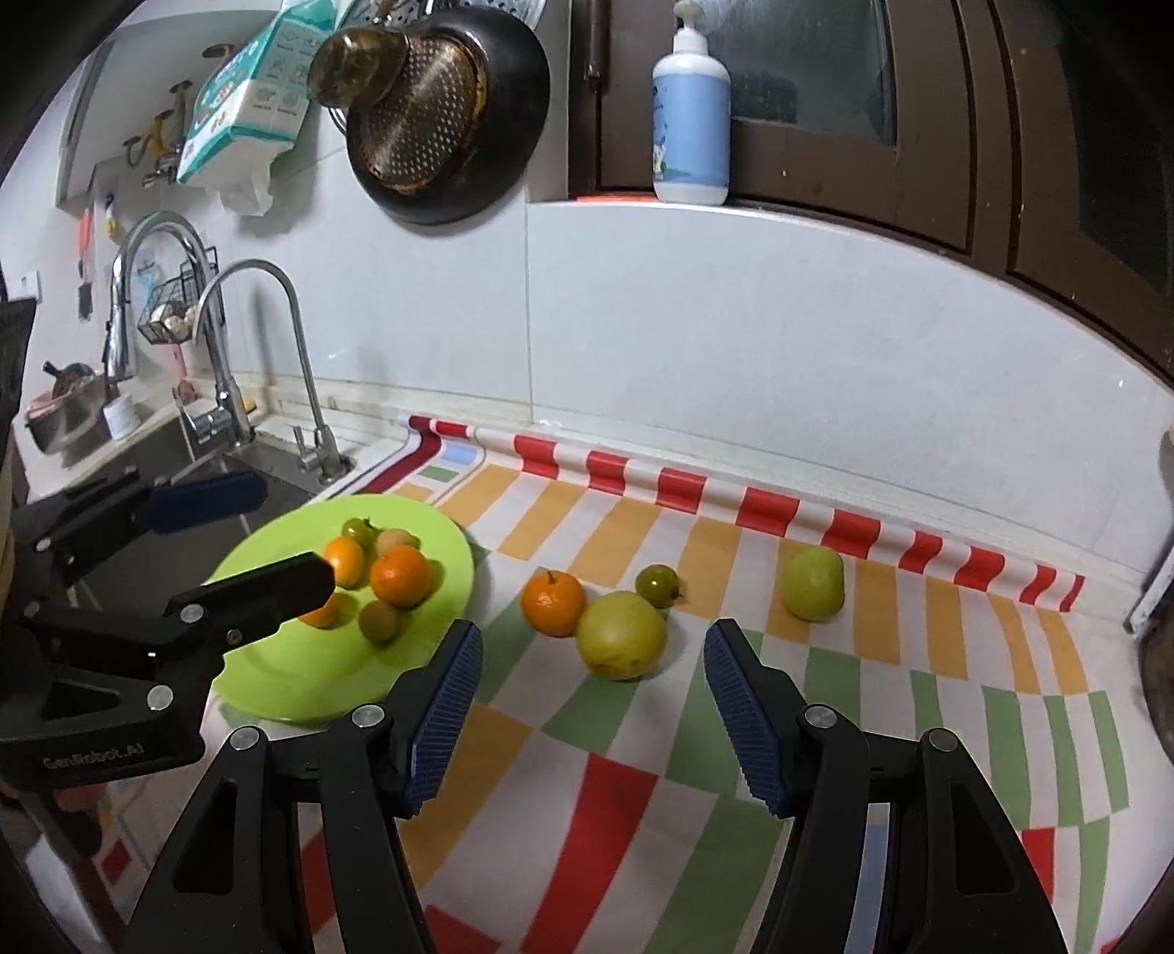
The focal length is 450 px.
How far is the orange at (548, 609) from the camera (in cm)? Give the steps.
True size ≈ 4.0 cm
Opposite edges: (539, 632), (564, 572)
Apparent size = √((564 - 539)² + (632 - 572)²) = 65 px
Distance from the camera = focal length · true size / apparent size = 450 · 4.0 / 65 = 27.7 cm
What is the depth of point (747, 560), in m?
0.33
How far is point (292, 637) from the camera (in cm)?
24.4
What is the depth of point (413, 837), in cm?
15.8
